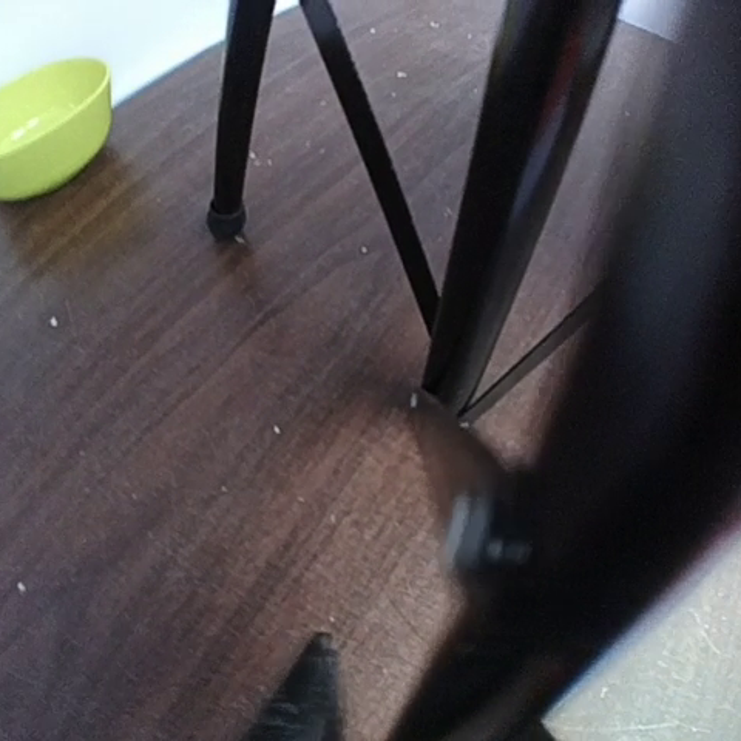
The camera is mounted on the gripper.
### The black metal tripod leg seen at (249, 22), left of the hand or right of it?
left

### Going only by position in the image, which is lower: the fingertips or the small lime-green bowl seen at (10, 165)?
the fingertips

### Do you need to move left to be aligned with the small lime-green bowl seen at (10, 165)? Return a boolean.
true

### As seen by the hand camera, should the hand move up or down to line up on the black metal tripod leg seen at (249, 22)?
up

